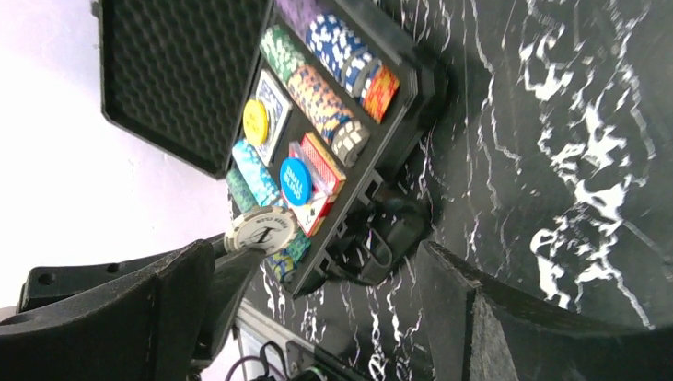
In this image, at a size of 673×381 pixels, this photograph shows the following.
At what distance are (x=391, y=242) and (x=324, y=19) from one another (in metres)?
0.21

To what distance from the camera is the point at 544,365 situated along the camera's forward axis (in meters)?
0.06

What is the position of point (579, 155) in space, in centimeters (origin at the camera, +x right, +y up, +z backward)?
(16.0, 2.3, -26.3)

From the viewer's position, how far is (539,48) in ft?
0.90

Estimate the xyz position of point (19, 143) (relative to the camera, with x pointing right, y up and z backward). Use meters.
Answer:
(-0.464, 0.069, -0.578)

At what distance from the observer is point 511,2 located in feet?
0.93

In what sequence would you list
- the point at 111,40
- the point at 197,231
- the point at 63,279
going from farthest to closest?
the point at 197,231
the point at 111,40
the point at 63,279

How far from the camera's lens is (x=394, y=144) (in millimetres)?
334

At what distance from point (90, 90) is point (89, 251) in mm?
259

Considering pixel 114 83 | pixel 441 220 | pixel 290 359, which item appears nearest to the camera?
pixel 441 220

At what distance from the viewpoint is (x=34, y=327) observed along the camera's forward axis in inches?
2.63

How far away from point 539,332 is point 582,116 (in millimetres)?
245

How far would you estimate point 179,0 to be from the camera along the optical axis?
47.2 cm

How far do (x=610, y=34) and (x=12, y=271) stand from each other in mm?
762

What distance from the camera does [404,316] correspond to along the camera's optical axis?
417mm

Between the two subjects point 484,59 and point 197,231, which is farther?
point 197,231

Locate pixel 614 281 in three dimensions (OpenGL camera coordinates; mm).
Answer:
(181, -59, -257)

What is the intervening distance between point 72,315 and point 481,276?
93 millimetres

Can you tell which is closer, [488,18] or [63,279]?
[63,279]

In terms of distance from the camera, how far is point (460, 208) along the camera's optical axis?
0.34 metres

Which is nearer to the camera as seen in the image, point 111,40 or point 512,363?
point 512,363

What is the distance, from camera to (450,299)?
0.11 meters

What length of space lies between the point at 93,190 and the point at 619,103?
0.69 metres
